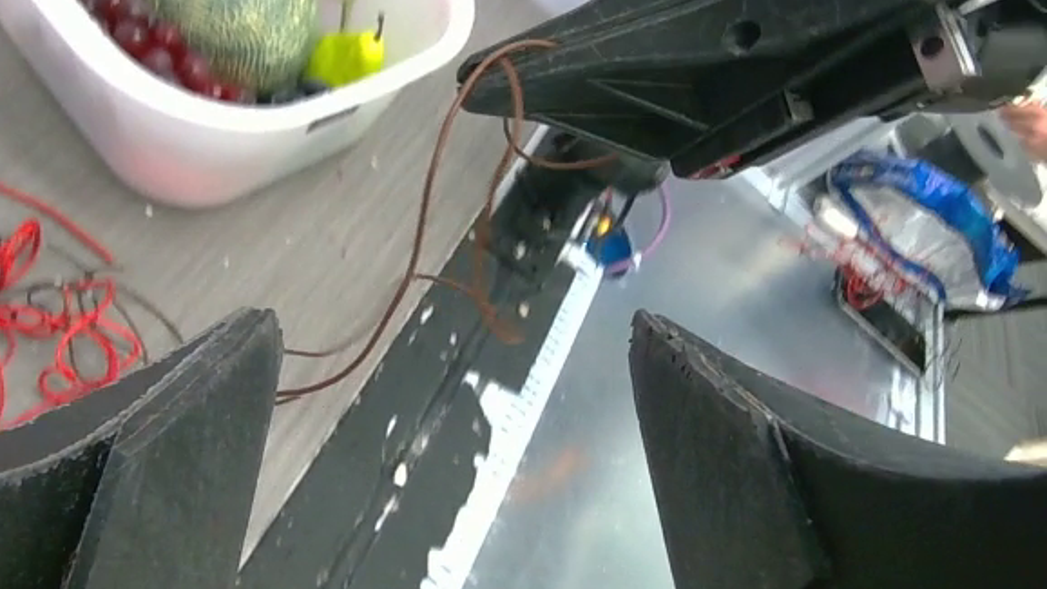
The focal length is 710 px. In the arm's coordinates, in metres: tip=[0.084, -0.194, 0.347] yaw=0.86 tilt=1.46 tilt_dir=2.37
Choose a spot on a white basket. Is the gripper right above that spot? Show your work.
White basket: pixel (191, 151)
Where the gripper would land: (185, 552)
Gap right in the picture ≈ -0.051 m
Gap up in the picture ≈ 0.196 m
Picture right, in the arm's axes = (cos(yaw), sin(yaw)) = (cos(0.86), sin(0.86)) = (0.652, 0.758)
Picture up, in the arm's axes = (-sin(yaw), cos(yaw)) = (-0.758, 0.652)
Move = gap right × picture right + gap up × picture up = -0.051 × (0.652, 0.758) + 0.196 × (-0.758, 0.652) = (-0.182, 0.089) m
Goal = tip + move = (0.084, -0.194) + (-0.182, 0.089) = (-0.098, -0.105) m
Length of the move = √((-0.182)² + 0.089²) = 0.203 m
Lined up (within 0.02 m)? 0.203 ≥ 0.02, so no
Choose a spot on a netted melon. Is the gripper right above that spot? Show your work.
Netted melon: pixel (240, 0)
Where the gripper would land: (185, 552)
Gap right in the picture ≈ -0.047 m, ignoring height (the point only appears right of the landing spot because of the viewpoint)
Gap up in the picture ≈ 0.311 m
Picture right, in the arm's axes = (cos(yaw), sin(yaw)) = (cos(0.86), sin(0.86)) = (0.652, 0.758)
Picture up, in the arm's axes = (-sin(yaw), cos(yaw)) = (-0.758, 0.652)
Move = gap right × picture right + gap up × picture up = -0.047 × (0.652, 0.758) + 0.311 × (-0.758, 0.652) = (-0.266, 0.167) m
Goal = tip + move = (0.084, -0.194) + (-0.266, 0.167) = (-0.182, -0.027) m
Length of the move = √((-0.266)² + 0.167²) = 0.314 m
Lined up (within 0.02 m)? 0.314 ≥ 0.02, so no
